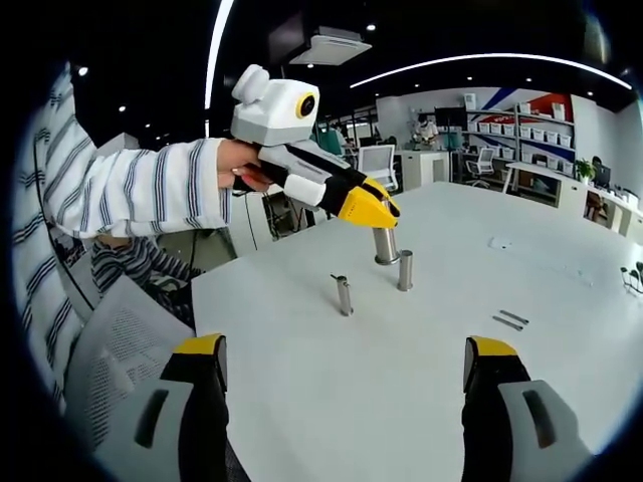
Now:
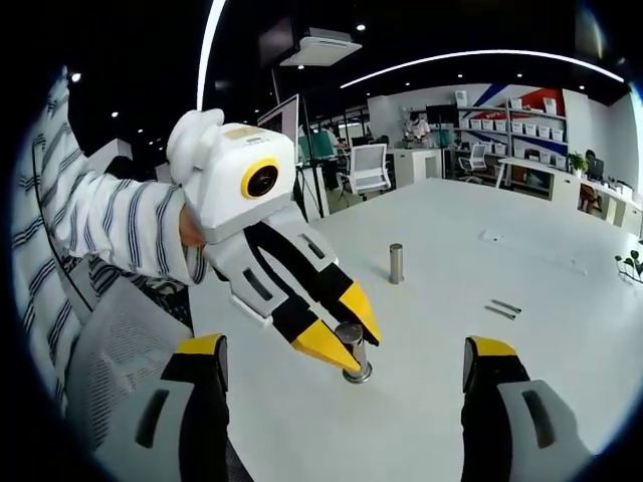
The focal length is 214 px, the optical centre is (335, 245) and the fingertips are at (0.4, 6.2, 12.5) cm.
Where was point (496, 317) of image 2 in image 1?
[503, 328]
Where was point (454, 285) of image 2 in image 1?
[462, 293]
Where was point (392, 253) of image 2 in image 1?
[401, 260]
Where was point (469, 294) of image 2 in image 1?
[477, 303]
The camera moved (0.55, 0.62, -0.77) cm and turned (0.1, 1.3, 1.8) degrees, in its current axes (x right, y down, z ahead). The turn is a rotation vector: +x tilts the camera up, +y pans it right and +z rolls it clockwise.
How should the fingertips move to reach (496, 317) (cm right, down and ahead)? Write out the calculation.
In image 1: (503, 328)
Lens distortion: too large to triangulate
Depth by eye ≈ 21.9 cm
Right of the camera ≈ 22.0 cm
Down from the camera ≈ 9.9 cm
From the fingertips = (right, down, depth) - fingertips = (22.0, 9.9, 21.9) - (0.4, 6.2, 12.5) = (21.6, 3.7, 9.4) cm
If I closed now, would that point be between the fingertips? no
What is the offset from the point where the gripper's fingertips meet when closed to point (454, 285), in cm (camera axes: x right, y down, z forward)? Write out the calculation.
In image 1: (462, 293)
Lens distortion: too large to triangulate
Depth by eye ≈ 29.9 cm
Right of the camera ≈ 18.9 cm
Down from the camera ≈ 6.4 cm
From the fingertips = (right, down, depth) - fingertips = (18.9, 6.4, 29.9) - (0.4, 6.2, 12.5) = (18.5, 0.2, 17.4) cm
If I closed now, would that point be between the fingertips? no
